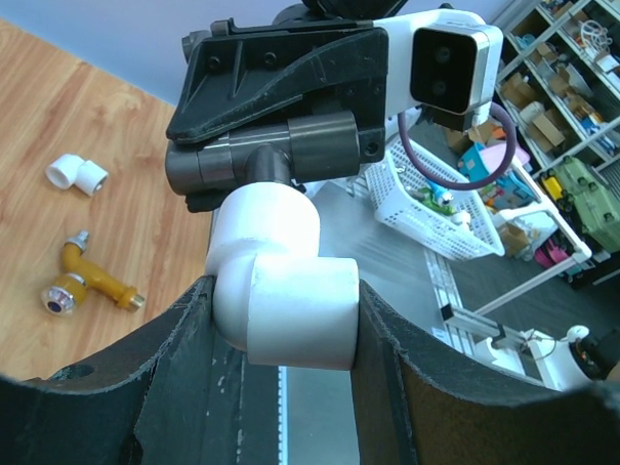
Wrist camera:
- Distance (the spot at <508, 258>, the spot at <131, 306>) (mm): 3574
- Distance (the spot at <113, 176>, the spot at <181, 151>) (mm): 470
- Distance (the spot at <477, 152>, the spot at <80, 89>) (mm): 3723
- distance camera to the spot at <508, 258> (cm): 359.2
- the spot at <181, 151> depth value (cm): 18.6
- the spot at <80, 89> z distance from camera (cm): 65.4
